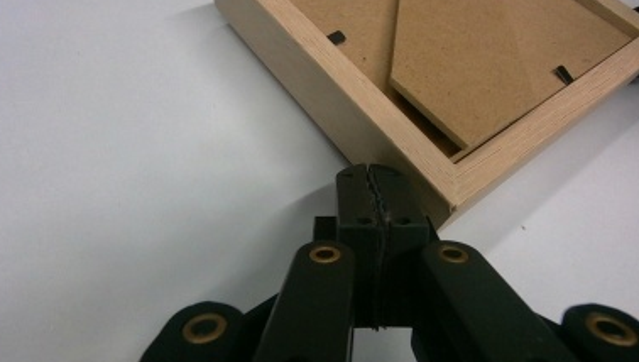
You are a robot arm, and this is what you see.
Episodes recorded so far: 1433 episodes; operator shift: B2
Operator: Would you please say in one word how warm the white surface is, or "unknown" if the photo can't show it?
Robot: Unknown
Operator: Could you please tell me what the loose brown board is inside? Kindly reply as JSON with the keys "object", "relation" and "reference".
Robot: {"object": "loose brown board", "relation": "inside", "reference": "wooden frame"}
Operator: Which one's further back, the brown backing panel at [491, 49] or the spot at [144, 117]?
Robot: the spot at [144, 117]
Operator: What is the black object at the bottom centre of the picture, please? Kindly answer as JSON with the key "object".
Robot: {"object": "gripper"}
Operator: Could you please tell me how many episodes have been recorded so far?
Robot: 1433 episodes
